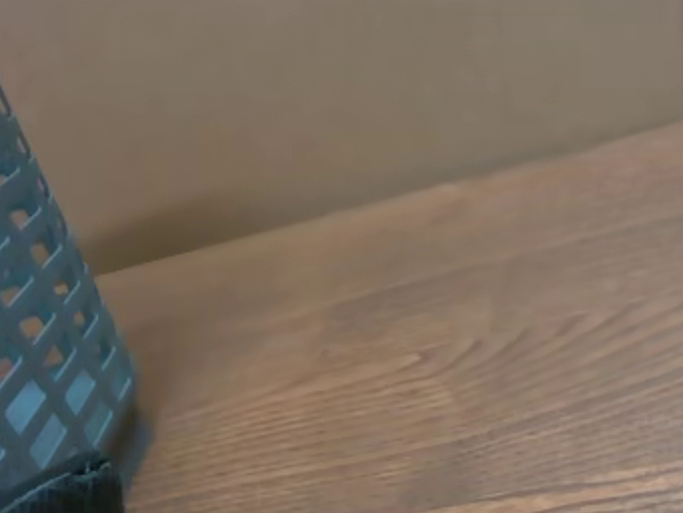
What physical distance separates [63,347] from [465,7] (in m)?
0.409

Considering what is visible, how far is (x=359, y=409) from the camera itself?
15.16 inches

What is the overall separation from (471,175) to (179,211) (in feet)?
1.016

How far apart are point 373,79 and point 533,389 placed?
0.360 meters

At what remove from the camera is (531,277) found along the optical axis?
0.431 metres

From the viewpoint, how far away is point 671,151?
1.676 ft

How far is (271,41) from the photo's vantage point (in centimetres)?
60.9

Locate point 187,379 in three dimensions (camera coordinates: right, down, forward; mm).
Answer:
(-107, 87, 486)

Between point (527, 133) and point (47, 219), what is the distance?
1.325 ft

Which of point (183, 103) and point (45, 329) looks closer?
point (45, 329)

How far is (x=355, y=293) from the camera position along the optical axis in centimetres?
50.6

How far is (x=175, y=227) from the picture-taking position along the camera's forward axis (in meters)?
0.730

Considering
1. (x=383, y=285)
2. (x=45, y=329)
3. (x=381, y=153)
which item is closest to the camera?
(x=45, y=329)

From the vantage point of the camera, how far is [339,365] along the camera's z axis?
16.97 inches

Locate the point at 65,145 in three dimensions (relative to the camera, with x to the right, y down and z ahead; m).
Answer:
(-0.273, -0.112, 0.711)

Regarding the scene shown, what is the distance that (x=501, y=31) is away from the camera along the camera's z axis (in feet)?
1.825

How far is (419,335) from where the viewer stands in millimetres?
426

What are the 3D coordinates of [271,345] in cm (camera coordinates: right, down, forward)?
(-4.8, 6.4, 48.4)

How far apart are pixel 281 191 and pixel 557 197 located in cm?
28.6

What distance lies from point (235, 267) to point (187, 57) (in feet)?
0.654

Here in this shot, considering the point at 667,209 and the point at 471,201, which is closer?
the point at 667,209

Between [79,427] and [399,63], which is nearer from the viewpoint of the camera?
[79,427]

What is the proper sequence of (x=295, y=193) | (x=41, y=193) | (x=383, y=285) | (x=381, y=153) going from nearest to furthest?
(x=41, y=193), (x=383, y=285), (x=381, y=153), (x=295, y=193)
